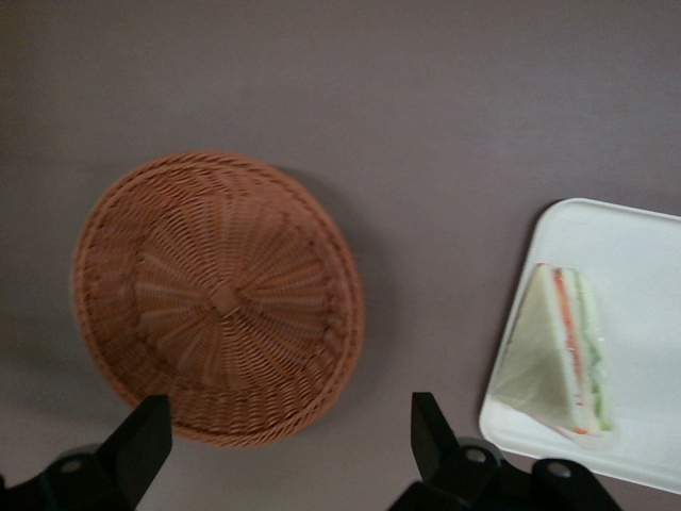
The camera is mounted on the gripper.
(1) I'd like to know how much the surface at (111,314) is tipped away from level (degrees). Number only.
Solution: 60
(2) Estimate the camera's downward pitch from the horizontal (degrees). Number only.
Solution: 76
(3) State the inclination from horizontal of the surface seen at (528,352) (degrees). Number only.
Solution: 77
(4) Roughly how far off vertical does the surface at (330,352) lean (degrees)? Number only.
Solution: 34
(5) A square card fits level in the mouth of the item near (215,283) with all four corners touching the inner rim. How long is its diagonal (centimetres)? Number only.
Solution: 27.2
